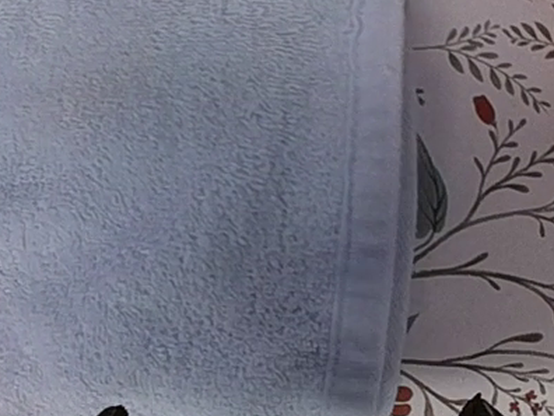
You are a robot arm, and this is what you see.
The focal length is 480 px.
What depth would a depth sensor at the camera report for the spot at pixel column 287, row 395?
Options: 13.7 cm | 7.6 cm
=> 13.7 cm
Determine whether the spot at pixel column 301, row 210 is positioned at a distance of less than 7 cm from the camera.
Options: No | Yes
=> No
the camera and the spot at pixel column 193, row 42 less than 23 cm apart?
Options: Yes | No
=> Yes
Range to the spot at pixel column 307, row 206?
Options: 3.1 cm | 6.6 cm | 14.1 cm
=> 14.1 cm
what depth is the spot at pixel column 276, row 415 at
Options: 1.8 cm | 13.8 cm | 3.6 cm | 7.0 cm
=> 13.8 cm
